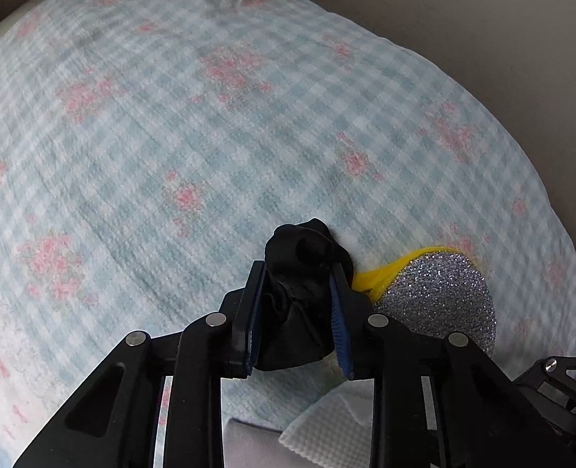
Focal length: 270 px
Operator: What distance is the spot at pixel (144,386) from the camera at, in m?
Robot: Roughly 0.057 m.
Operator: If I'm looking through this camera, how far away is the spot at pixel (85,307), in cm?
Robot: Roughly 11.0 cm.
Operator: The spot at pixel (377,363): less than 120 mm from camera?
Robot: Yep.
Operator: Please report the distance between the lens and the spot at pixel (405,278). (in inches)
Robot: Roughly 5.0 in.
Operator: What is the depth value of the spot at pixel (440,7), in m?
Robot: Roughly 0.216 m.
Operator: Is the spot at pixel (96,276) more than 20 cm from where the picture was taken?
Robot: Nope.
